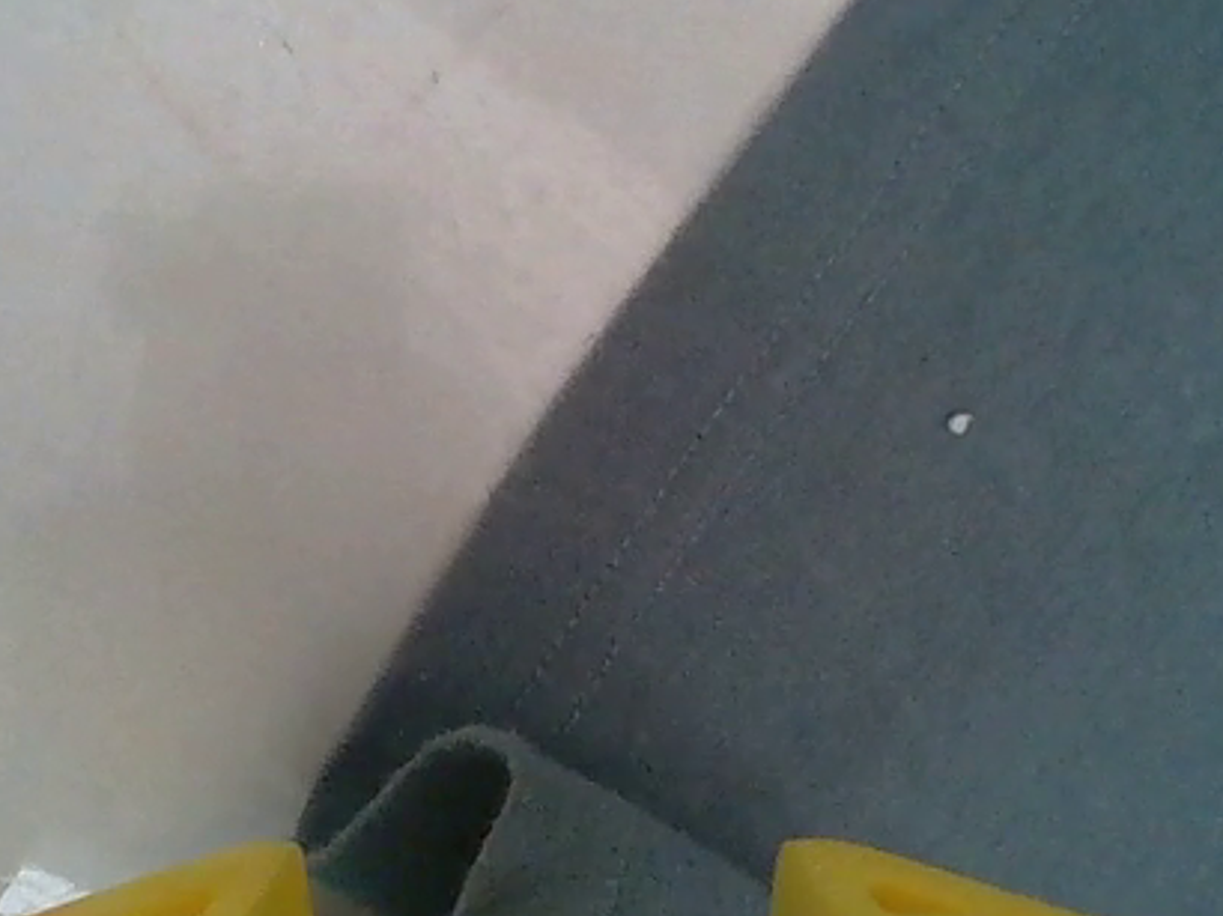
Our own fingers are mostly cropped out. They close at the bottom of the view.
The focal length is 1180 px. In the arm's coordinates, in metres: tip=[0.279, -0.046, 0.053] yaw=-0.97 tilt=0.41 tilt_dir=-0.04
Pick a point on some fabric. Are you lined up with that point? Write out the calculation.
Fabric: pixel (1114, 183)
Where the gripper would land: (475, 777)
Error right in the picture ~ 0.078 m
Error up in the picture ~ 0.061 m
Picture right, in the arm's axes = (cos(yaw), sin(yaw)) = (cos(-0.97), sin(-0.97)) = (0.565, -0.825)
Picture up, in the arm's axes = (-sin(yaw), cos(yaw)) = (0.825, 0.565)
Move = error right * picture right + error up * picture up = 0.078 * (0.565, -0.825) + 0.061 * (0.825, 0.565) = (0.094, -0.030) m
Target = tip + move = (0.279, -0.046) + (0.094, -0.030) = (0.373, -0.076) m
Distance to move = sqrt(0.094**2 + (-0.030)**2) = 0.099 m
Lined up (within 0.02 m)? 0.099 >= 0.02, so no
